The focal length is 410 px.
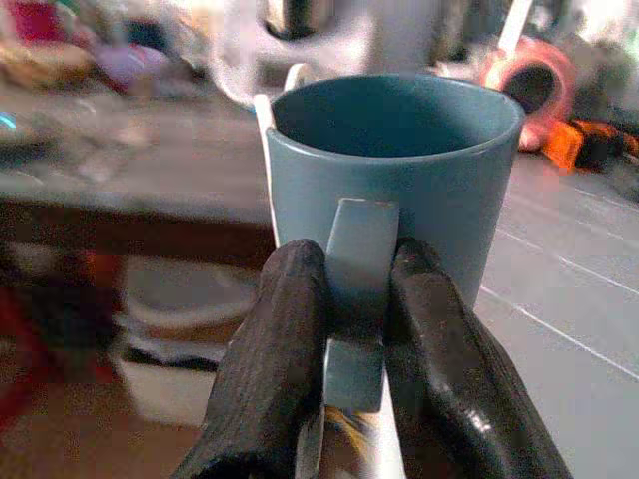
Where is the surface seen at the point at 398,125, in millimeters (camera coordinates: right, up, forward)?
(33, 45, 166)

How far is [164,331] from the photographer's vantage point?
830 mm

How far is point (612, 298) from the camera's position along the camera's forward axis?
331 millimetres

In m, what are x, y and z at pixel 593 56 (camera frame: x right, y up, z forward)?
(0.417, 0.270, 0.615)

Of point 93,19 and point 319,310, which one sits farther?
point 93,19

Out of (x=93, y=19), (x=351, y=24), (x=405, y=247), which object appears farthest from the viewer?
(x=93, y=19)

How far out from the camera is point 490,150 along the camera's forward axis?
0.098m

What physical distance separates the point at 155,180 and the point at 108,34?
65.5cm

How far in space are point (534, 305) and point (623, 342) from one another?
0.059m

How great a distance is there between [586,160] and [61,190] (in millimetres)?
661

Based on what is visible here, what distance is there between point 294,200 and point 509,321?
24.2cm

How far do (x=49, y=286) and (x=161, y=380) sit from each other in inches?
14.75

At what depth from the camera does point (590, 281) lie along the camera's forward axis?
13.82 inches

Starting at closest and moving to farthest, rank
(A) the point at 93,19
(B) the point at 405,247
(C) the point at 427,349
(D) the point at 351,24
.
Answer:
(C) the point at 427,349, (B) the point at 405,247, (D) the point at 351,24, (A) the point at 93,19

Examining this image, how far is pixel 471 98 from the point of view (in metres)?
0.146

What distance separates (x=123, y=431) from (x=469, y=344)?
102.6 cm

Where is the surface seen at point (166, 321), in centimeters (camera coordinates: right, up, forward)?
(-31.1, -17.9, 81.9)

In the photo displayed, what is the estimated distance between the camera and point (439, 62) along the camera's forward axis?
77.1 cm

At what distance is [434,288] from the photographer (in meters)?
0.070

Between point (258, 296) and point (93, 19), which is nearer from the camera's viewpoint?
point (258, 296)

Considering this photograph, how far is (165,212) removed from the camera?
0.404 metres

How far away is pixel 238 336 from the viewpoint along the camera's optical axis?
6.4 cm

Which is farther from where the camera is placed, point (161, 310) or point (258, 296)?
point (161, 310)
